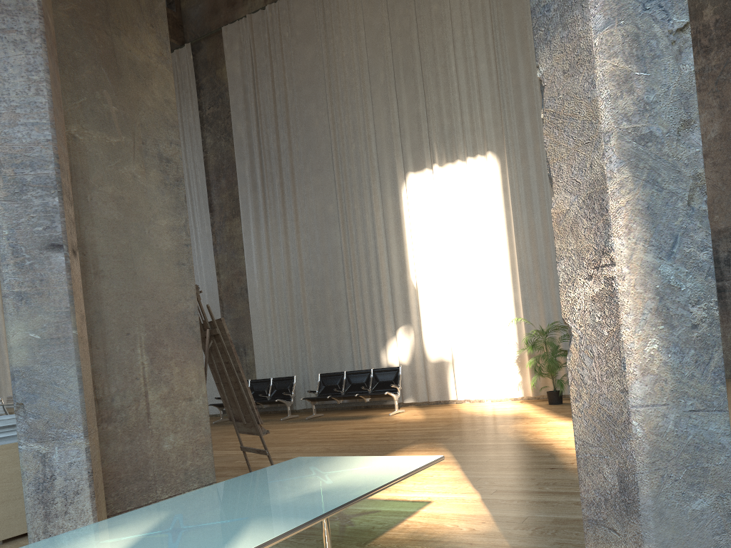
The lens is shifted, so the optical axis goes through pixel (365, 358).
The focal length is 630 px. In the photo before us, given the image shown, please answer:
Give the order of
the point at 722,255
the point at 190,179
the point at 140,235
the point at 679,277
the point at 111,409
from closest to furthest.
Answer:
the point at 679,277
the point at 111,409
the point at 140,235
the point at 722,255
the point at 190,179

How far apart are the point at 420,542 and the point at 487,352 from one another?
798 centimetres

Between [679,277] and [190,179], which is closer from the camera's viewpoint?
[679,277]

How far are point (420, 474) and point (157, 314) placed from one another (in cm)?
260

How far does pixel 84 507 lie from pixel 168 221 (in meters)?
2.42

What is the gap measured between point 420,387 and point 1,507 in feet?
27.3

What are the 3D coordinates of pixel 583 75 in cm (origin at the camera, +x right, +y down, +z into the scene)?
(62, -80, 177)

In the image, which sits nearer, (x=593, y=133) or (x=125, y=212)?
(x=593, y=133)

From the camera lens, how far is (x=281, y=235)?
13.4 m

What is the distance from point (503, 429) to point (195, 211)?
995 cm

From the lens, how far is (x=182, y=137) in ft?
48.3

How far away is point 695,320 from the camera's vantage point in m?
1.76

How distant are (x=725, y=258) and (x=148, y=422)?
29.0 ft

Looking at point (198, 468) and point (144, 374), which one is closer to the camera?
point (144, 374)

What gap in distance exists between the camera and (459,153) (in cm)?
1136

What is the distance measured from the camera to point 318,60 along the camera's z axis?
12.8 meters

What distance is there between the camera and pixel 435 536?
145 inches

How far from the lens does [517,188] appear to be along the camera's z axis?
35.7 feet

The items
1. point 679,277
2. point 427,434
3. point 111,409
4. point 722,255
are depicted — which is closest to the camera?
point 679,277

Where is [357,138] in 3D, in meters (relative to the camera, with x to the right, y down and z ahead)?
(-0.16, -4.35, 12.36)

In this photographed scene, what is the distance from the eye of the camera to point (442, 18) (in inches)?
447

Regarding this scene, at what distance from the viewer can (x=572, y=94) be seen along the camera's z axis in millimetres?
1825

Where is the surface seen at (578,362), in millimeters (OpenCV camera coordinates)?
(658, 12, 1936)
